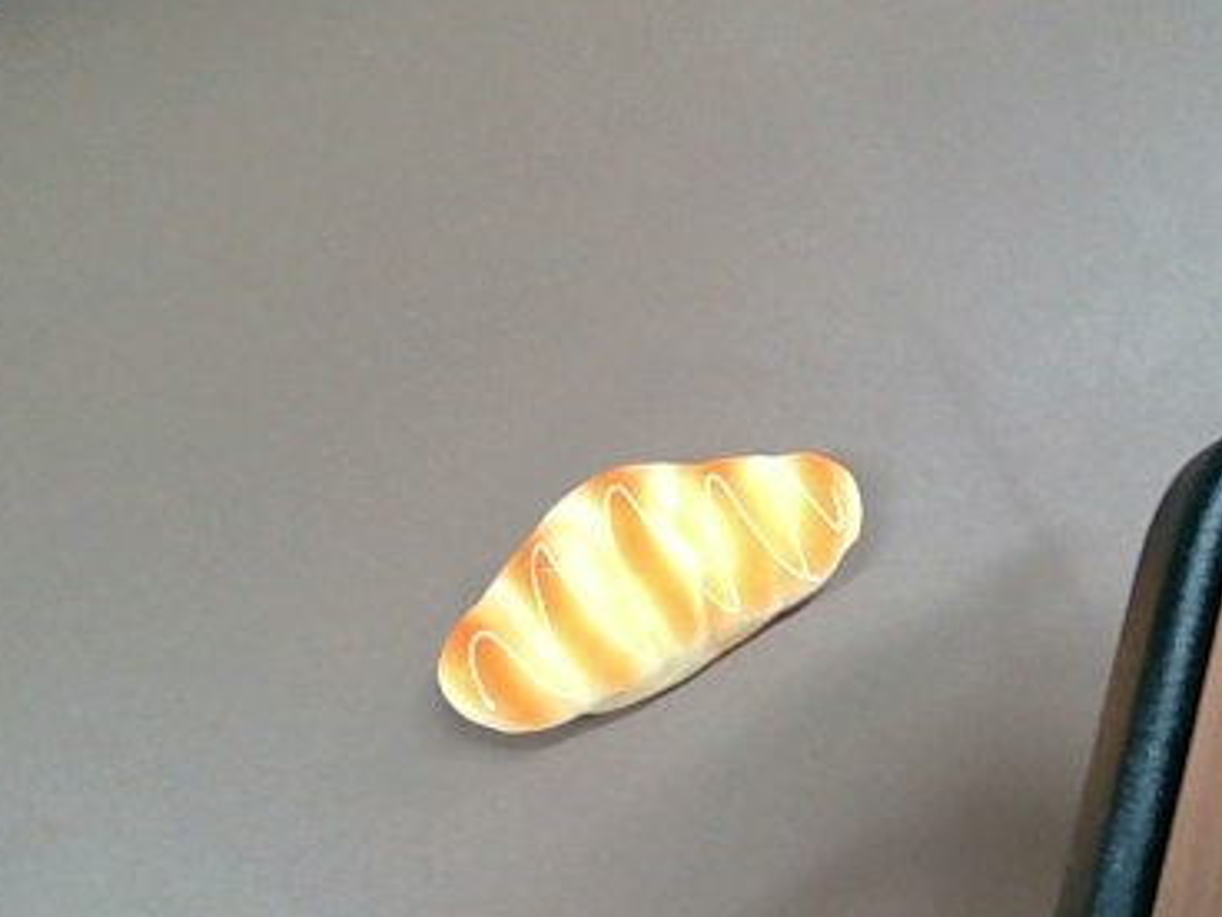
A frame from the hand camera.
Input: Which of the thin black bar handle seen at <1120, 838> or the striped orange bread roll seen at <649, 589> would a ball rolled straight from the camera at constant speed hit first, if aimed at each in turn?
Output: the thin black bar handle
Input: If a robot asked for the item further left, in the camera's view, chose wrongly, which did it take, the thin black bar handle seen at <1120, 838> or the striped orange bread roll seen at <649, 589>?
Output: the thin black bar handle
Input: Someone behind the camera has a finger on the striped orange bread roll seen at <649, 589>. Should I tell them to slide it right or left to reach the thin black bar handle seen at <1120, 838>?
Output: right
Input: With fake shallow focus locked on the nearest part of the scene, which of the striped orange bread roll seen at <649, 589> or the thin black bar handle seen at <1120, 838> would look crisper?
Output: the thin black bar handle
